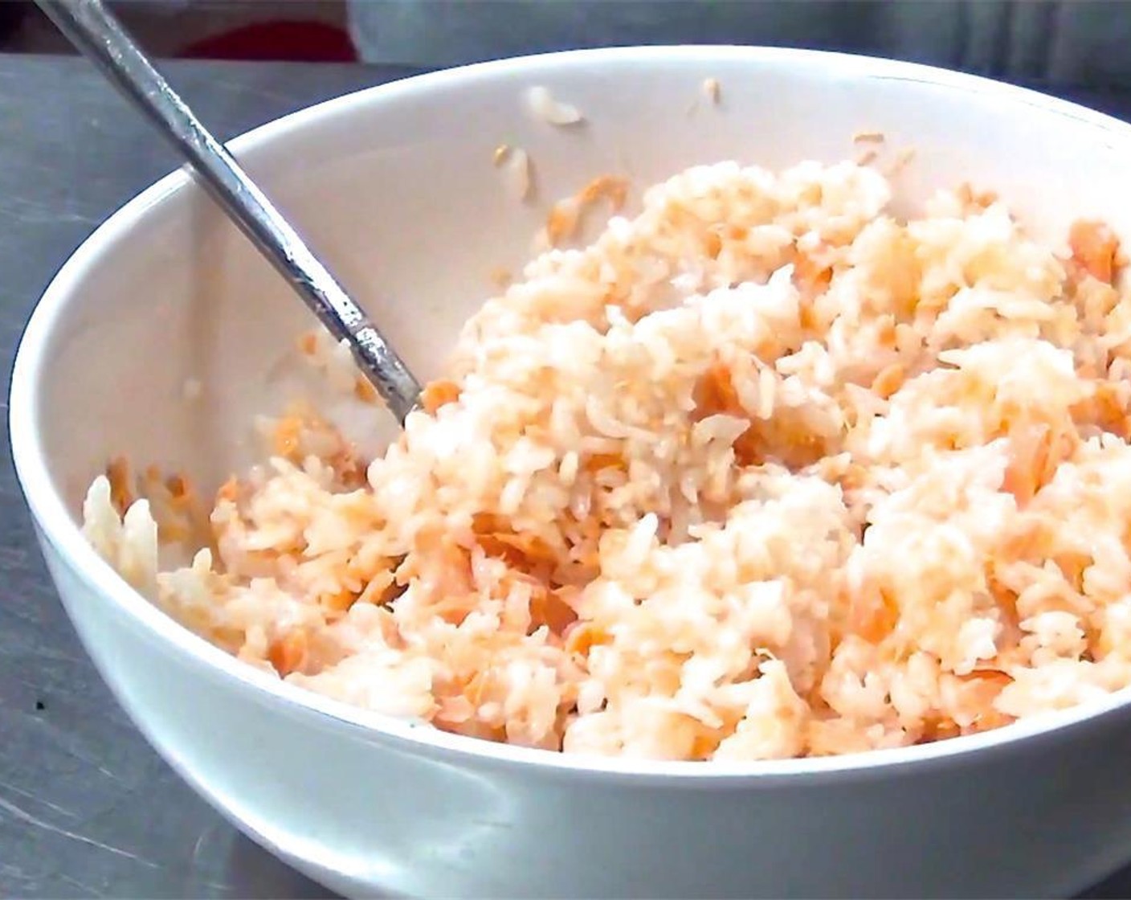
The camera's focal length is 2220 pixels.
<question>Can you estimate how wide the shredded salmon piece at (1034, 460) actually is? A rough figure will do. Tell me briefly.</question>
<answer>roughly 0.01 m</answer>
